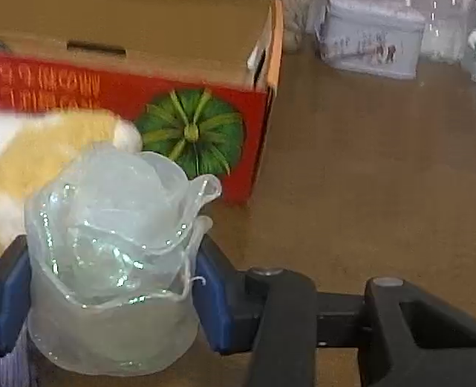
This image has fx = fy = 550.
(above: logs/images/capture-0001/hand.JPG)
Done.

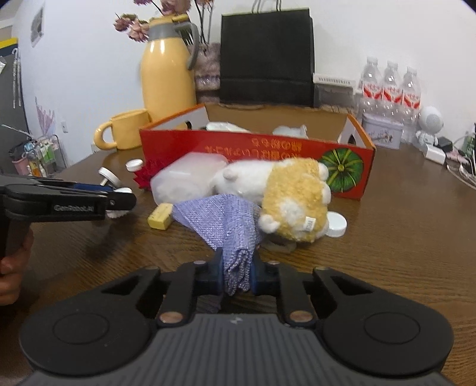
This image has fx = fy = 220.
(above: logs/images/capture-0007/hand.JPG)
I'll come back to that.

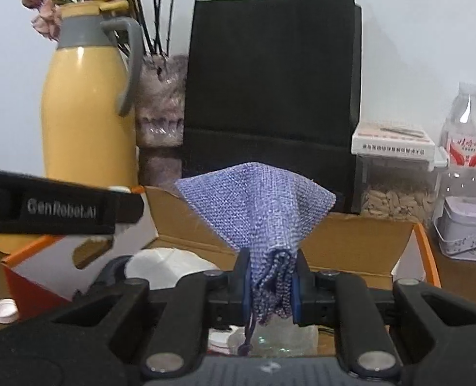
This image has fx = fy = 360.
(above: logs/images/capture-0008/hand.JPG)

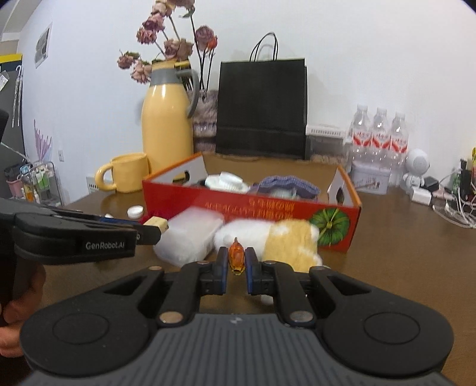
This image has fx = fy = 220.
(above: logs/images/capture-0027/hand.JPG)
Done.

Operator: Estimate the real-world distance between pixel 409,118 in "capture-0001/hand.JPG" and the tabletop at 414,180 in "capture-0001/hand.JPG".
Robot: ~113 mm.
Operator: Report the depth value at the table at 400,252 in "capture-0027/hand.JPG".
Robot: ~264 mm.
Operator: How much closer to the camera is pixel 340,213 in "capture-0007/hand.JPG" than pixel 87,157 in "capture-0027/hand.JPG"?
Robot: 856 mm.
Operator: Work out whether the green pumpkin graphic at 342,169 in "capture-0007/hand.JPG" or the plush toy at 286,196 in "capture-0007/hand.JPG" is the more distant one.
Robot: The green pumpkin graphic.
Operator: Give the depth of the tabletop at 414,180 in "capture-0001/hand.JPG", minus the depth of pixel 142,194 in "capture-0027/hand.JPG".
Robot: -109 mm.
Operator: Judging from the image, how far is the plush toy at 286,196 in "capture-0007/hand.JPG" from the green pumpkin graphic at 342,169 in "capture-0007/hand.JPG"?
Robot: ~117 mm.
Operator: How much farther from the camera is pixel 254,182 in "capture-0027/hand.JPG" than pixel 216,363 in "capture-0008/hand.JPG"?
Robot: 458 mm.
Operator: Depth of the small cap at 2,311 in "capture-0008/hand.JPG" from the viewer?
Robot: ~278 mm.
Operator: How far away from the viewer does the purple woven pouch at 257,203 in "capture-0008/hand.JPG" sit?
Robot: ~148 mm.
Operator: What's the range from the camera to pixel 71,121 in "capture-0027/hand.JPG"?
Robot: ~1044 mm.
